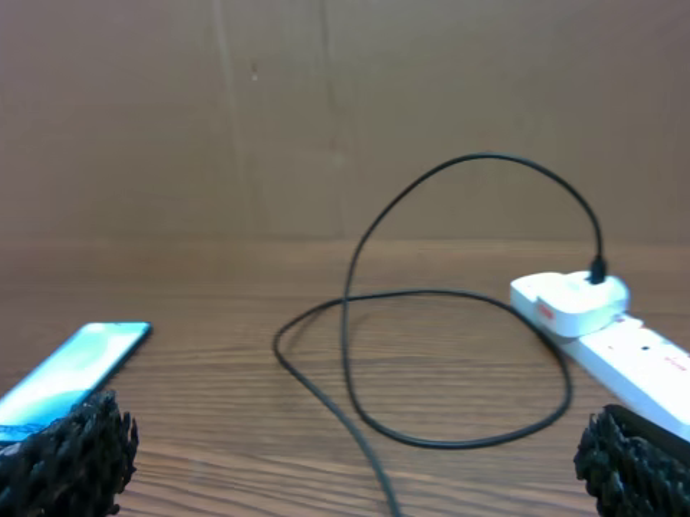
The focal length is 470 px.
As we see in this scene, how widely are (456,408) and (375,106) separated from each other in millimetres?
386

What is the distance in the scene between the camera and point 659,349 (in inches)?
13.45

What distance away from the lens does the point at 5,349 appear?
0.488 metres

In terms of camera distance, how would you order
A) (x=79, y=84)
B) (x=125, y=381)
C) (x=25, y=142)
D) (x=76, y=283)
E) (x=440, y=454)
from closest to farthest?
(x=440, y=454), (x=125, y=381), (x=76, y=283), (x=79, y=84), (x=25, y=142)

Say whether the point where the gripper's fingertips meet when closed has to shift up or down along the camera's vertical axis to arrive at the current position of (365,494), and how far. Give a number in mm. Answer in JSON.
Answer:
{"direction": "down", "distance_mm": 113}

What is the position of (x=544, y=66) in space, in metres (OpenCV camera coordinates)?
(0.227, -0.219, 0.517)

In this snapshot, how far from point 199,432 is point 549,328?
0.290 meters

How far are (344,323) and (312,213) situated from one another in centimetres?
25.7

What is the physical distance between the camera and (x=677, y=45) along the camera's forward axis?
18.73 inches

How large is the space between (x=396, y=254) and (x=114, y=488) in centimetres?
52.6

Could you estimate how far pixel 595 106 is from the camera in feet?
1.707

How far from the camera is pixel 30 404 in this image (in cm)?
39.3

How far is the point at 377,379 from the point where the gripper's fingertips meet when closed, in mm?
301

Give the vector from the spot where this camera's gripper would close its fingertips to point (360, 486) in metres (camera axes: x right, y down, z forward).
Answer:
(0.005, 0.111, 0.202)

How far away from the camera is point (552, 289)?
38.2 cm

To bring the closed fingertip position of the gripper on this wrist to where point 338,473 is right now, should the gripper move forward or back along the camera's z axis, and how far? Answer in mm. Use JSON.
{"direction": "forward", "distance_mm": 213}

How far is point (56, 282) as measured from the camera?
62.7cm

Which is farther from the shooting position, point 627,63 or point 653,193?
point 653,193

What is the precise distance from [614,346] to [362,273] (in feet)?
0.939

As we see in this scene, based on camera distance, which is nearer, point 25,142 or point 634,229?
point 634,229

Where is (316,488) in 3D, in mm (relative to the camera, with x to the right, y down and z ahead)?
(-18, 148, 299)

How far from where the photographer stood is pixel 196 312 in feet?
1.702

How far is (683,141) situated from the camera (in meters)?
0.513

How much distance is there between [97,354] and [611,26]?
24.55 inches

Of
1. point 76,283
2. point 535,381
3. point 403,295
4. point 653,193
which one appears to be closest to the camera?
point 535,381

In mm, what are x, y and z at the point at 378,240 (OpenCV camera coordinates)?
(48, -25, 646)

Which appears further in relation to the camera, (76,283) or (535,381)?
(76,283)
